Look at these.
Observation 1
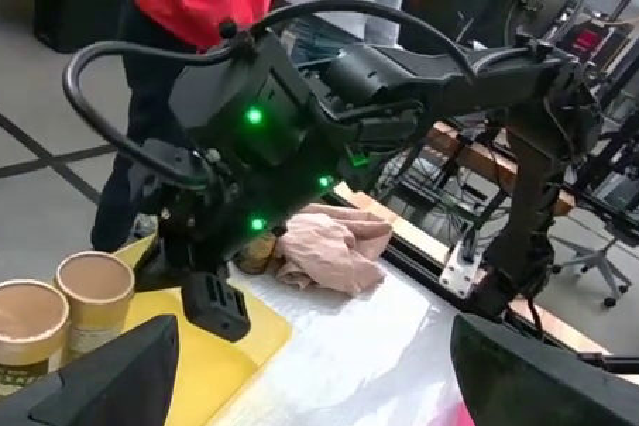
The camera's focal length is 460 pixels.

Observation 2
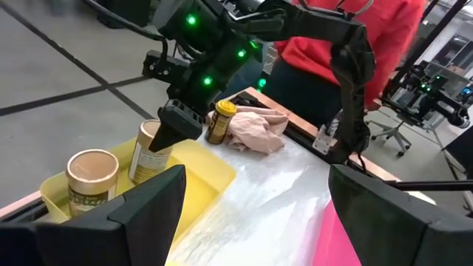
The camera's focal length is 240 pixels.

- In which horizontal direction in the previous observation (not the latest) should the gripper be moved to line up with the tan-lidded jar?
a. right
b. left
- b
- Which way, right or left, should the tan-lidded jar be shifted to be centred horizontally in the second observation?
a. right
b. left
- a
